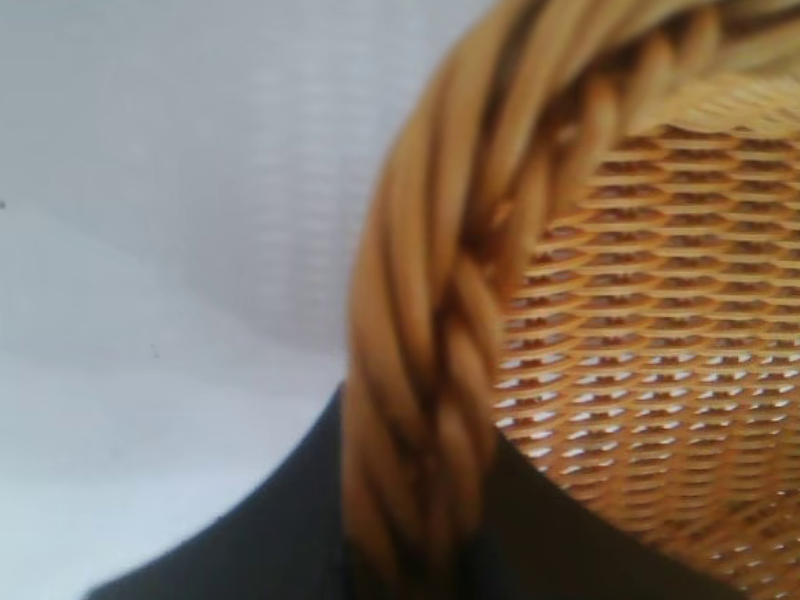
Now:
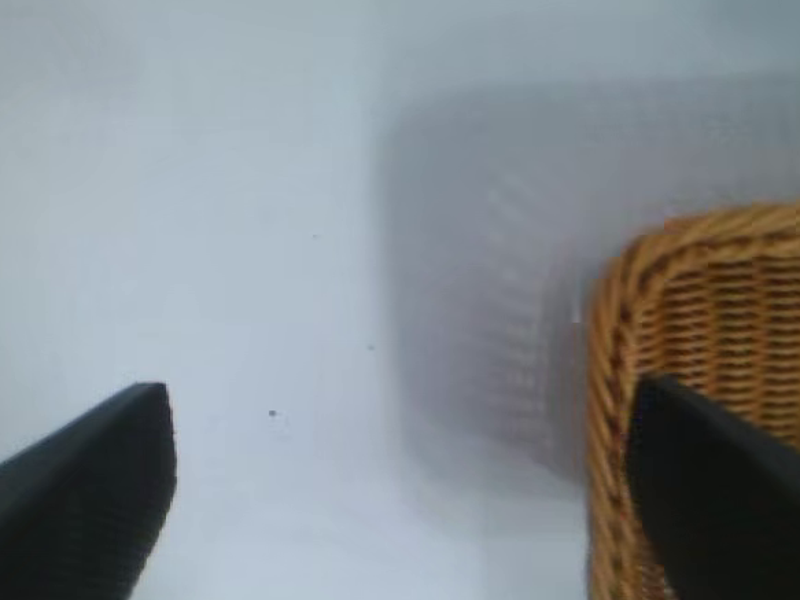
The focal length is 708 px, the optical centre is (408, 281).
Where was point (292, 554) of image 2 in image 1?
out of view
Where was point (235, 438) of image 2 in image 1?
out of view
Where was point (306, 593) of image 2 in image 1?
out of view
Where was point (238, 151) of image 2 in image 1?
out of view
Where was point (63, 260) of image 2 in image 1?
out of view
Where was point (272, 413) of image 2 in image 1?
out of view
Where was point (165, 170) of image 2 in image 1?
out of view
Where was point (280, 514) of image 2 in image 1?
out of view
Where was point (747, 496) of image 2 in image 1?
on the gripper
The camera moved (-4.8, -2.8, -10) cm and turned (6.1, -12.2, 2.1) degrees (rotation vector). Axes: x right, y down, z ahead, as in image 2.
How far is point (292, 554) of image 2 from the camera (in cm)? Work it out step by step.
Same point in image 1: out of view, so can't triangulate
Estimated depth: about 32.4 cm
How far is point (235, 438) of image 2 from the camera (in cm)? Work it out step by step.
Same point in image 1: out of view, so can't triangulate
Estimated depth: about 31.0 cm
